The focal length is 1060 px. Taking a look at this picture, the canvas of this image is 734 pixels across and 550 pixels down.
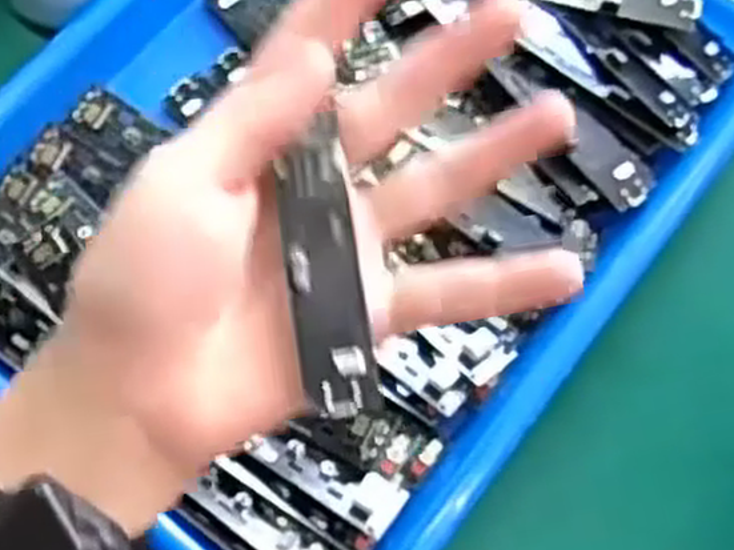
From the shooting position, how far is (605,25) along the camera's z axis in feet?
1.499

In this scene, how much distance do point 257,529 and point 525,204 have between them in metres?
0.167

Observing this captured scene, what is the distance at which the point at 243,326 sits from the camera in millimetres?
292

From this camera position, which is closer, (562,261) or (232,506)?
(562,261)

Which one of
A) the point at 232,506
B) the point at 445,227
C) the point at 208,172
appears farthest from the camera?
the point at 445,227

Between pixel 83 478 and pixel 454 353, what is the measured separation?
0.168m

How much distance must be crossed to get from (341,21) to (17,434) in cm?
15.0

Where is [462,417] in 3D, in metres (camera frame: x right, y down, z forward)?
(0.037, 0.055, 0.413)

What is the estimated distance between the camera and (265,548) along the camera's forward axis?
1.254 feet

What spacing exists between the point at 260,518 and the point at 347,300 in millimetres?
124

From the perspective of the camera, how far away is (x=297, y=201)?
0.984 feet

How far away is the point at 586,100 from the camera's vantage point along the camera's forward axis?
444mm

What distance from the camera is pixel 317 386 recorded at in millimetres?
290

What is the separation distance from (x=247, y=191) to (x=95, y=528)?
0.098 m

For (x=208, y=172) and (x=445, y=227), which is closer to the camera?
(x=208, y=172)

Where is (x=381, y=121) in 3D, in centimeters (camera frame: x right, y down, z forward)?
(0.4, -4.6, 31.6)

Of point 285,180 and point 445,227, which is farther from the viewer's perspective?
point 445,227

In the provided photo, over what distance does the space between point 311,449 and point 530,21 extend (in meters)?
0.205

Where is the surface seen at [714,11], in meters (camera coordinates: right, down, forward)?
(0.152, -0.115, 0.464)

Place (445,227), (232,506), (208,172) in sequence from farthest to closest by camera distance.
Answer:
(445,227)
(232,506)
(208,172)

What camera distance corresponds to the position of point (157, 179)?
0.918 feet

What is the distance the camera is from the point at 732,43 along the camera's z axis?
463 mm

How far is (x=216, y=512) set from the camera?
0.386m
